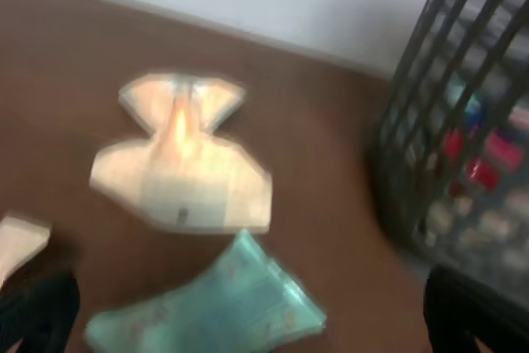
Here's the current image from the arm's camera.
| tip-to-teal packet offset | 0.004 metres to the right, 0.095 metres down, 0.073 metres forward |
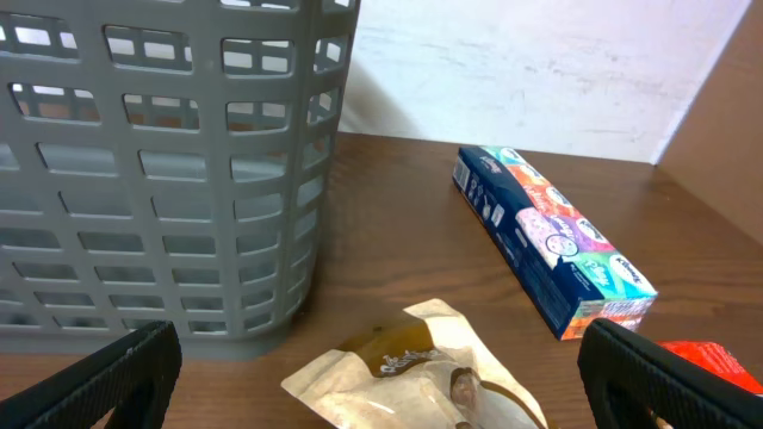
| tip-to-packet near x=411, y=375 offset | 0.019 metres to the right, 0.109 metres down, 0.093 metres forward |
